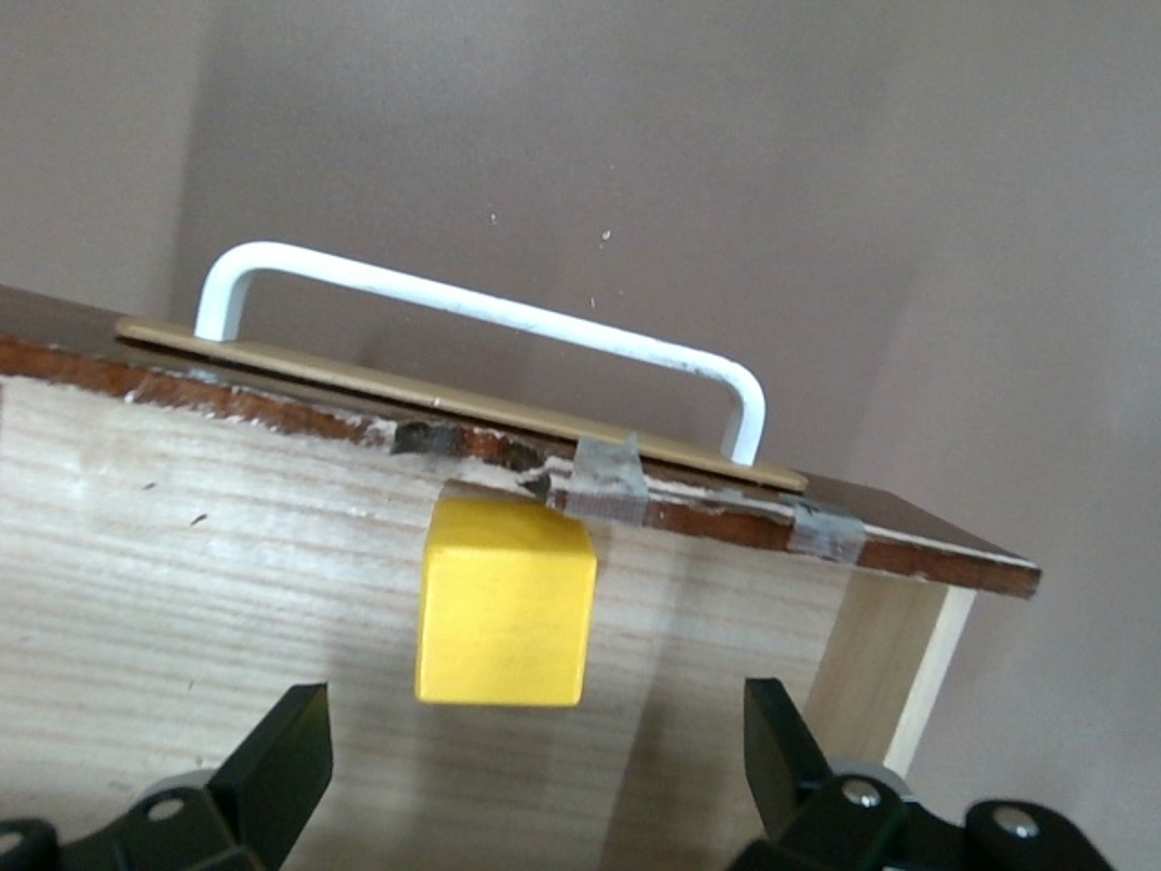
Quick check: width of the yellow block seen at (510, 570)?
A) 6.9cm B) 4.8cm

B)

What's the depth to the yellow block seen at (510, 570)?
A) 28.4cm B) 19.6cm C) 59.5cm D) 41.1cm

B)

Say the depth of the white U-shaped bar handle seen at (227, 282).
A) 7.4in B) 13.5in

A)

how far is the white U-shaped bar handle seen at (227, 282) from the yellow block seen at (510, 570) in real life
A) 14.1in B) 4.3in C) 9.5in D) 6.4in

B)

